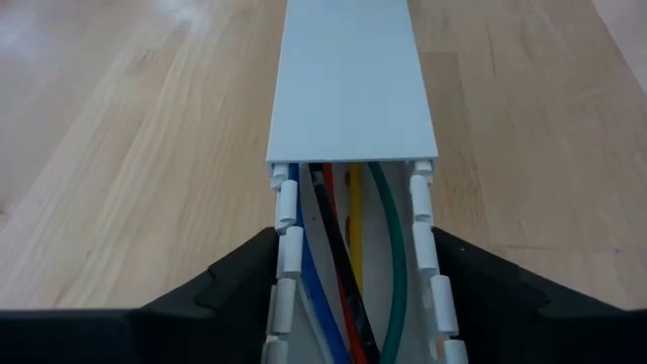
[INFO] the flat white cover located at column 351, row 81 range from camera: 109 mm
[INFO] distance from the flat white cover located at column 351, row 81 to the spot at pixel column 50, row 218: 149 mm
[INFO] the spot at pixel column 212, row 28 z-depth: 216 mm
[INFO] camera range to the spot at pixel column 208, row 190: 149 mm
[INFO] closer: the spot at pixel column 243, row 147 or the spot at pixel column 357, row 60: the spot at pixel column 357, row 60
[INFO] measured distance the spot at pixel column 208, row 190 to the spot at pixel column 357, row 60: 87 mm
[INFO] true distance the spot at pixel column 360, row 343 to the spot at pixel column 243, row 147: 104 mm
